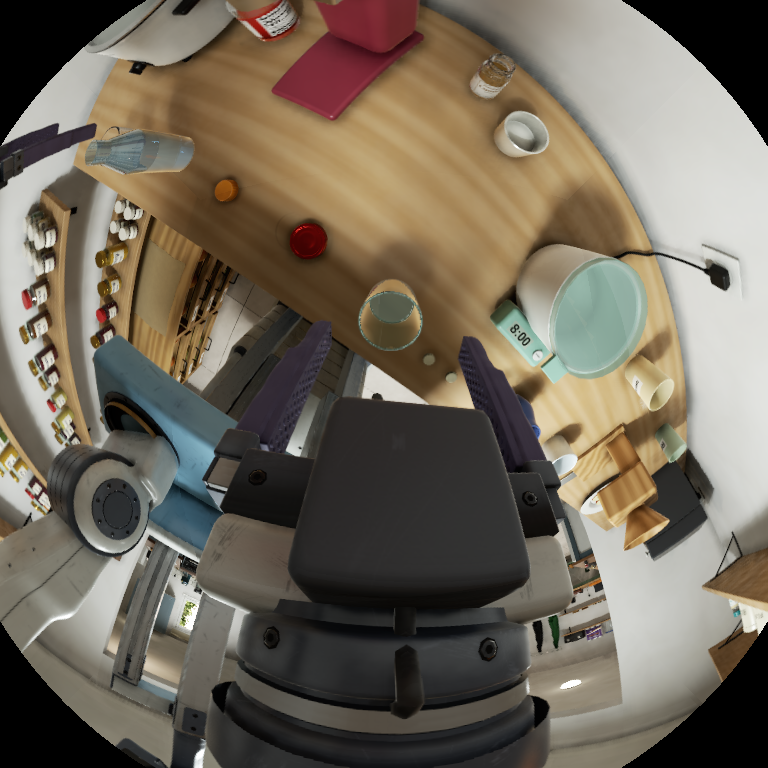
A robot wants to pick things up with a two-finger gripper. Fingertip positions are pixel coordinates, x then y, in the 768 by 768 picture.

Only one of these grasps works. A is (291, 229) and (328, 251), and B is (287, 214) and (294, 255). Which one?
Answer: A

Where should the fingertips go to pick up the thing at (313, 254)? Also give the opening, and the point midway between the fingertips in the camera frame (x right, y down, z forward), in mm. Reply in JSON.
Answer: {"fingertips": [[302, 218], [316, 263]], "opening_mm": 80, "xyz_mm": [-118, -226, 377]}

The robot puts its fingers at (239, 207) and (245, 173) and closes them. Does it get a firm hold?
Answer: No

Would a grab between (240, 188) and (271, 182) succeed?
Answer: No

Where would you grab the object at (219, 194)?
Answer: [[226, 207], [231, 173]]

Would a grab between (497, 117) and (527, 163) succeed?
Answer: Yes

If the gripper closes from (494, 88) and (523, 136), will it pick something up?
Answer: No

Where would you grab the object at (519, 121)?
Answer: [[494, 118], [529, 162]]

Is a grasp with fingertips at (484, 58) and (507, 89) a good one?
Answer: Yes

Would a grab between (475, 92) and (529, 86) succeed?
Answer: No

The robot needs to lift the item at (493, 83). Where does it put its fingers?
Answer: [[474, 61], [515, 86]]

